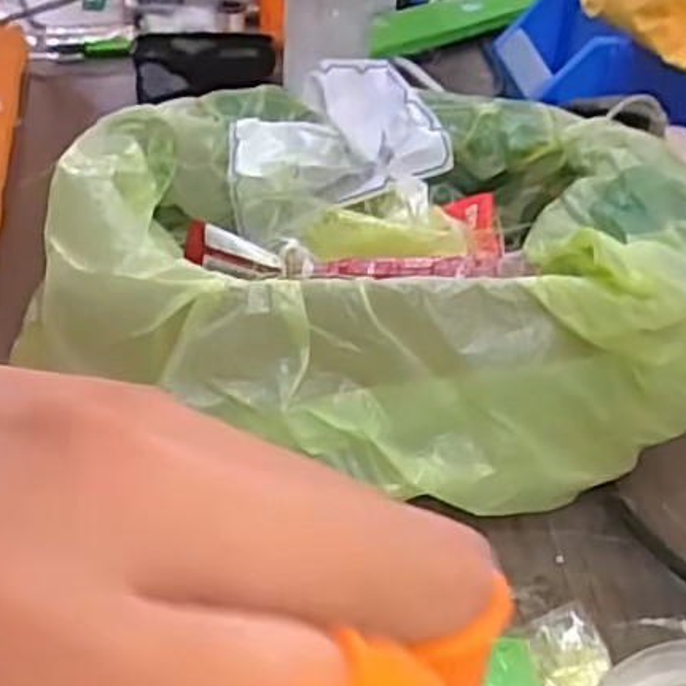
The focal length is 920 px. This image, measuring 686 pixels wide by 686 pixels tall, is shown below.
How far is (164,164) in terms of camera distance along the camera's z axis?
0.431m

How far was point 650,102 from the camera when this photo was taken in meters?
0.542

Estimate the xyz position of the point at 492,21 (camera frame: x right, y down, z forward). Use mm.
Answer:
(126, -270, 786)

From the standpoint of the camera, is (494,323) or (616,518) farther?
(616,518)

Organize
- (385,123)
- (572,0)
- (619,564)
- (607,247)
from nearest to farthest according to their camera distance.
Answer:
(607,247) < (619,564) < (385,123) < (572,0)

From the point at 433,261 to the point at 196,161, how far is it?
0.435 ft

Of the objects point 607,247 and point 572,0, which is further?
point 572,0

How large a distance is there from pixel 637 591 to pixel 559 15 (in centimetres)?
49.3

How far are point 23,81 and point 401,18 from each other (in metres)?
0.312

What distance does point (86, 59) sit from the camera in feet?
2.439

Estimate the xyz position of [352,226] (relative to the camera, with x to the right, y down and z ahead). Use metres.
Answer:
(0.004, -0.048, 0.385)

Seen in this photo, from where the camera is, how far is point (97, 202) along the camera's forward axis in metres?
0.365

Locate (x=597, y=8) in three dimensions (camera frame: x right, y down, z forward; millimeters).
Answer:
(182, -238, 667)

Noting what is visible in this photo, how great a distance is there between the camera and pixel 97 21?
32.33 inches

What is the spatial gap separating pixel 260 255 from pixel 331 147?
0.241 feet

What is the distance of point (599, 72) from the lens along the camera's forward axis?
0.631 m

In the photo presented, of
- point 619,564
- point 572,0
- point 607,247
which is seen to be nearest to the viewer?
point 607,247

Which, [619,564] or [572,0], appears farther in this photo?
[572,0]

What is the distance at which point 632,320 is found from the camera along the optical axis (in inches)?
13.01

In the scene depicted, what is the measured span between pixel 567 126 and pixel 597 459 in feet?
0.514

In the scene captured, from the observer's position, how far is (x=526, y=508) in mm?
379

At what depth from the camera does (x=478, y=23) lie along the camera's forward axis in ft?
2.590

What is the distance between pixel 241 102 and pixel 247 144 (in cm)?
2.7
